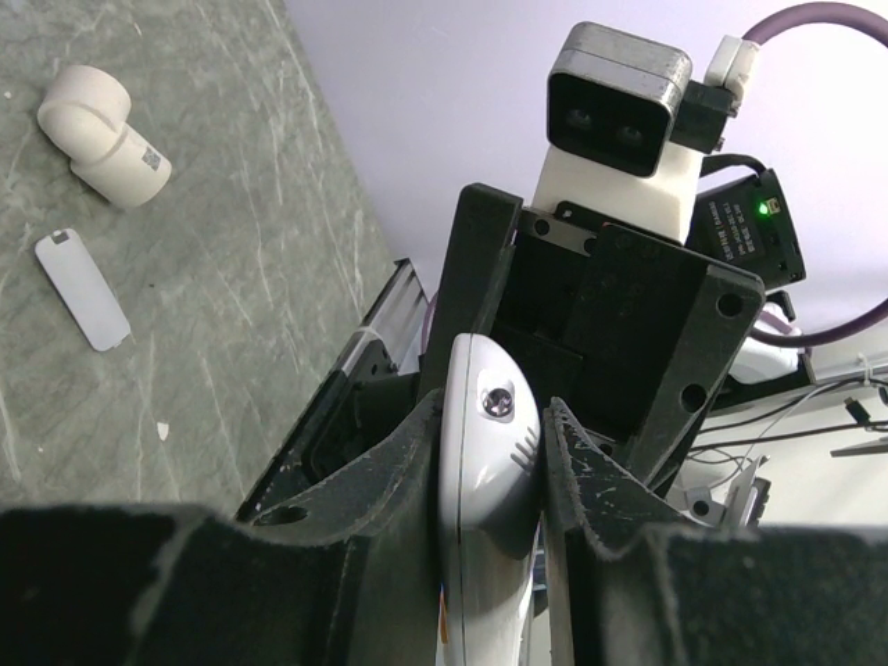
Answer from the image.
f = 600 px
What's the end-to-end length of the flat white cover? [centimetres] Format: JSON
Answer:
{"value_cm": 6.1}
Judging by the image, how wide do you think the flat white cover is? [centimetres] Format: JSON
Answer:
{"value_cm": 2.4}
